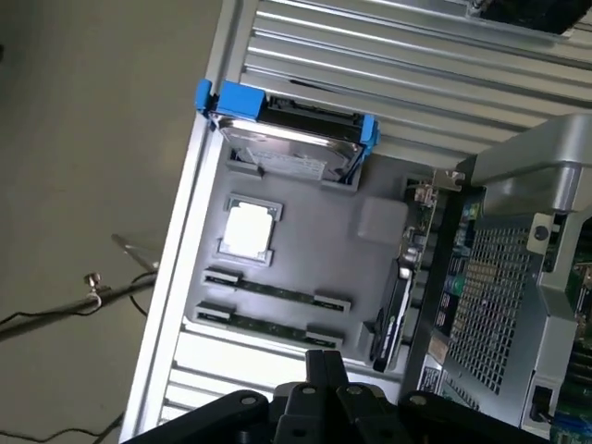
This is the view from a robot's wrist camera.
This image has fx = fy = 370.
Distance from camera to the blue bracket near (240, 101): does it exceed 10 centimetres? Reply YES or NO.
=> YES.
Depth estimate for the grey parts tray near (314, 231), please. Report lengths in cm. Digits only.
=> 36.8
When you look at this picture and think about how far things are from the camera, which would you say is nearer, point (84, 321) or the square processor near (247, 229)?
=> square processor near (247, 229)
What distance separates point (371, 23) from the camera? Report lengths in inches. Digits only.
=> 15.0
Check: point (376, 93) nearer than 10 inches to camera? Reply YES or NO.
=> NO.
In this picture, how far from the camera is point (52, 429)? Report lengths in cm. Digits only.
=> 123.0
